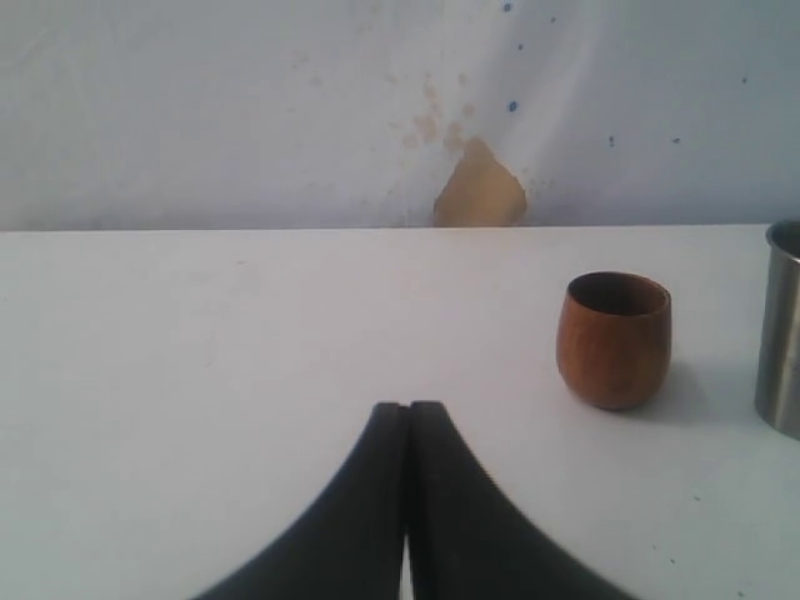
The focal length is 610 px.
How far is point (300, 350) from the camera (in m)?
0.49
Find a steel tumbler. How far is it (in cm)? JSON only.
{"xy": [783, 331], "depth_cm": 36.2}
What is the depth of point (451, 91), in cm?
63.5
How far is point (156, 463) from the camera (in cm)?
39.8
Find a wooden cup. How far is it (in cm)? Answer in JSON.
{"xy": [614, 339], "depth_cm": 38.1}
